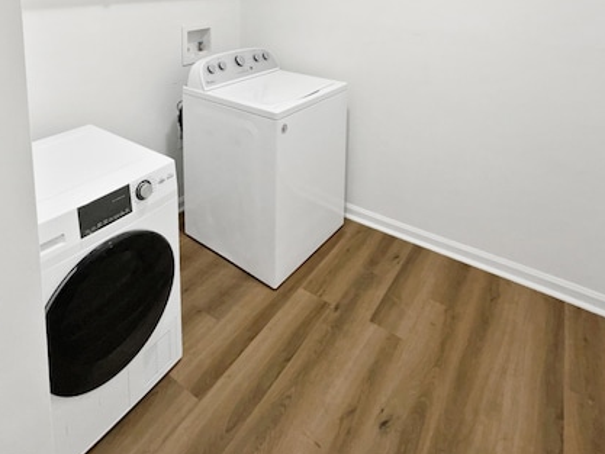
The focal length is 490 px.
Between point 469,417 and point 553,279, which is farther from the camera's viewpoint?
point 553,279

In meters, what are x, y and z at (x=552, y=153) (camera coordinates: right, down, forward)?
(1.01, -0.31, 2.09)

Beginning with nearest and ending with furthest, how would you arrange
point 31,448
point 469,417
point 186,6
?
point 31,448 → point 469,417 → point 186,6

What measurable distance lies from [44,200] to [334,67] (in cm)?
174

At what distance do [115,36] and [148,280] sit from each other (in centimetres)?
121

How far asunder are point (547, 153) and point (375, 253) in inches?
34.1

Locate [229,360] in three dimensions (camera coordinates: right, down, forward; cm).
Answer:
(-27, 48, 178)

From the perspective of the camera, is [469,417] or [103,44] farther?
[103,44]

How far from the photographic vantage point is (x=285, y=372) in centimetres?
175

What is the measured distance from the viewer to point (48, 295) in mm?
1152

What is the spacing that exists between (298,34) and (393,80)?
1.94 ft

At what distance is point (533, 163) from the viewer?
2.15m

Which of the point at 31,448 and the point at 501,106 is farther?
the point at 501,106

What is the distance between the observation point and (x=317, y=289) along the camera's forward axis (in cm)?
220

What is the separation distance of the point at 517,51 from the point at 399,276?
106 cm

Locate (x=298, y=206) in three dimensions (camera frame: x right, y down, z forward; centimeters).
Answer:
(-3, -9, 221)

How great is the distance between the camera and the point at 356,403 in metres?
1.65

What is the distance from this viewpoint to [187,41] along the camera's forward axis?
246cm

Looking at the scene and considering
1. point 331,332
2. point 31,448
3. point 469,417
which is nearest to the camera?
point 31,448

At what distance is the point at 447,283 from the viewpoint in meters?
2.30

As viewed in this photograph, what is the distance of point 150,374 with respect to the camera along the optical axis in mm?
1594

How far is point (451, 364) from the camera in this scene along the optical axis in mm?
1842

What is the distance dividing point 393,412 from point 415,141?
1316 mm
